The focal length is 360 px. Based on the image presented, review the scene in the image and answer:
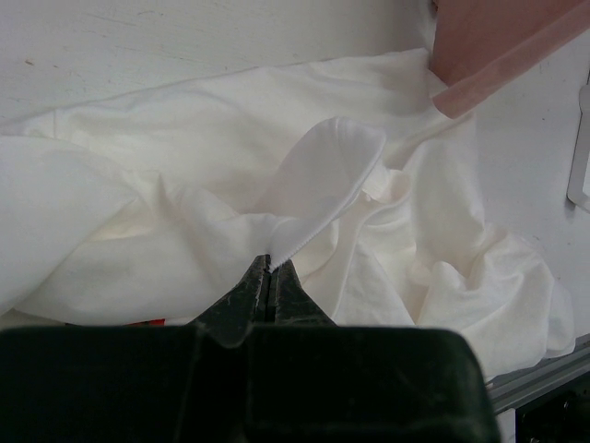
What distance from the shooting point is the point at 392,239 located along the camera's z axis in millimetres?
308

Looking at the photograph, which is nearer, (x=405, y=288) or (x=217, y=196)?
(x=217, y=196)

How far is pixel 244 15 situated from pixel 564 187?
1.599ft

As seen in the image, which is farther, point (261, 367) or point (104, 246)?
point (104, 246)

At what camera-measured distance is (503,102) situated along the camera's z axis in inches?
17.14

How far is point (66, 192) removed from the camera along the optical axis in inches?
7.62

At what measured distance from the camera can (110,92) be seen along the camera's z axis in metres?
0.222

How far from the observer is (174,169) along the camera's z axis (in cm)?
23.8

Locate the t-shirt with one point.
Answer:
(323, 175)

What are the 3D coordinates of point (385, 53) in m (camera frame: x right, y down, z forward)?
(0.090, -0.157, 0.331)

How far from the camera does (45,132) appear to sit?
197mm

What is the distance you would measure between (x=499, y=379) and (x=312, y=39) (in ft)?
1.348

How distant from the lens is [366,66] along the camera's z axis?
0.321m

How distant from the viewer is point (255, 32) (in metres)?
0.274

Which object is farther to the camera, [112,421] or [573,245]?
[573,245]

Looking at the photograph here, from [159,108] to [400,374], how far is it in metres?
0.242

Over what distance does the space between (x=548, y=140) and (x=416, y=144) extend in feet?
0.960

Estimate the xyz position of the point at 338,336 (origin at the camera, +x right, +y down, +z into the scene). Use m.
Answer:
(0.005, 0.010, 0.034)
